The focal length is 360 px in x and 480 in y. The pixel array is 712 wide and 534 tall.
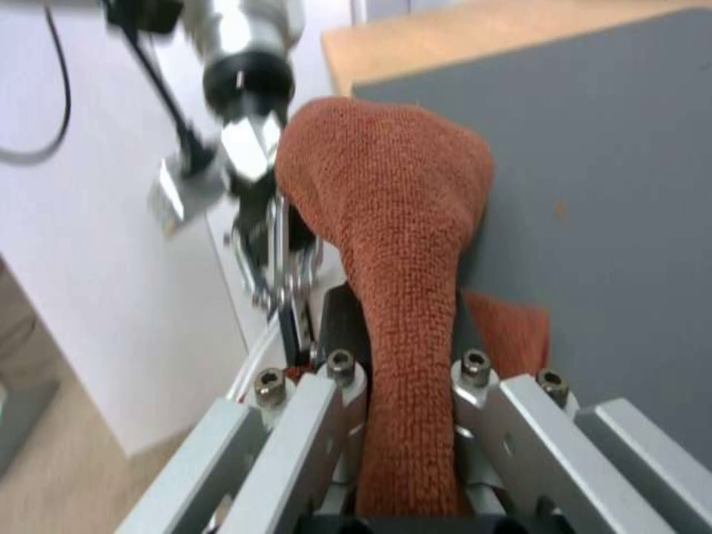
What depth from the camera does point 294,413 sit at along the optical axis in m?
0.073

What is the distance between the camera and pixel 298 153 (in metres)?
0.145

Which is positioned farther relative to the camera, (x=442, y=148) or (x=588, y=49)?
(x=588, y=49)

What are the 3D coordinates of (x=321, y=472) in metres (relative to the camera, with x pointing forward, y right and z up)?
(0.073, -0.006, -0.031)

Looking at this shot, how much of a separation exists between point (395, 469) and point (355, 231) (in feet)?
0.182

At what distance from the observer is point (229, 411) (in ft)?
0.256

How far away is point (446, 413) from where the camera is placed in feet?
0.286

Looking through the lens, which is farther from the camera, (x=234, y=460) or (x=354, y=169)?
(x=354, y=169)

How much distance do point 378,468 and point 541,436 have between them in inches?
1.48

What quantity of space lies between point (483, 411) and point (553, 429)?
19 millimetres

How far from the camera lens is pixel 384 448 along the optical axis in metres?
0.087

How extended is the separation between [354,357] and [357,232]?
0.032 metres

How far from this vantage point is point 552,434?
65mm

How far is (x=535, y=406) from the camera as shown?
0.234 ft

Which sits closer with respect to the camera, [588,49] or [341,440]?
[341,440]

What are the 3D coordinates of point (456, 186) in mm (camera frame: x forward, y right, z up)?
(131, 38, 22)

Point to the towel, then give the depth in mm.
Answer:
(393, 193), 117 mm

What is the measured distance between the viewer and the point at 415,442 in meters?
0.085
